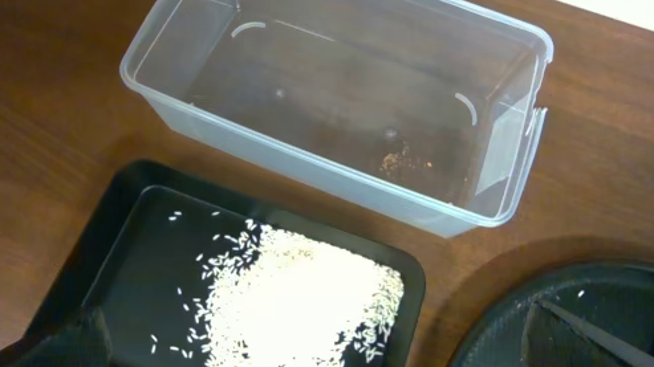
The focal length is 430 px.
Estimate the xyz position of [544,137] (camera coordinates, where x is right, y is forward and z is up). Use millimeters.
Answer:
(223, 443, 48)

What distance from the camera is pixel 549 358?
8.7cm

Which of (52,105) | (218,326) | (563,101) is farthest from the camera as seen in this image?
(563,101)

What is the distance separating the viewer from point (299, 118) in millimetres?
430

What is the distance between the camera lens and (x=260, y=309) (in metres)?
0.363

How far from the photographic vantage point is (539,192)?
0.420m

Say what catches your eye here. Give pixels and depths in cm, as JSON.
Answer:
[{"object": "shallow black tray", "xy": [133, 221], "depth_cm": 38.2}]

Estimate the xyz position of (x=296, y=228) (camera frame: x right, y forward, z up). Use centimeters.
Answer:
(-2.7, 38.2, -4.0)

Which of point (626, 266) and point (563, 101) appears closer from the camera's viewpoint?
point (626, 266)

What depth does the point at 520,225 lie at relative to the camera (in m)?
0.408

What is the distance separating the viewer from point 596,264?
14.94 inches

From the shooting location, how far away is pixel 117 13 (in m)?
0.466

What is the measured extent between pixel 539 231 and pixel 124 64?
1.275 ft

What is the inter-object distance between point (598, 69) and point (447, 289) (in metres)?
0.309

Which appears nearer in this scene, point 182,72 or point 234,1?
point 182,72

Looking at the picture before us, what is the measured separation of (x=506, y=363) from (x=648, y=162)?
0.851ft

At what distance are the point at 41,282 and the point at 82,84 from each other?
19.9cm

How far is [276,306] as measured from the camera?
36.4cm
